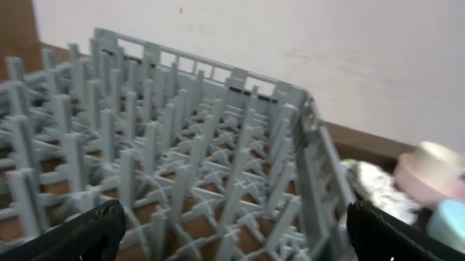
the grey dish rack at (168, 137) forward separation from fingertips along the approach axis - 22.3 centimeters.
left or right from the jaws to the grey dish rack - Left.
